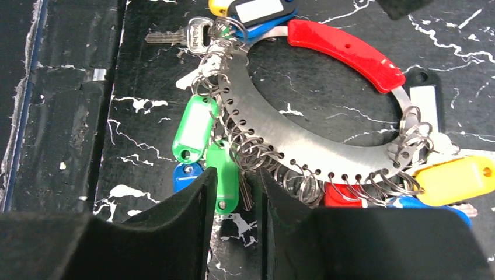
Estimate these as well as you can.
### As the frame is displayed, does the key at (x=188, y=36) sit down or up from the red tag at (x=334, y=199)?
up

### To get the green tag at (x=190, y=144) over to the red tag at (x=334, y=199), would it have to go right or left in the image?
right

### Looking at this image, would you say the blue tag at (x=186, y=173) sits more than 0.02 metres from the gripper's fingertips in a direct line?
yes

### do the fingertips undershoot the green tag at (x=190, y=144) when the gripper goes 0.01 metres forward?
yes

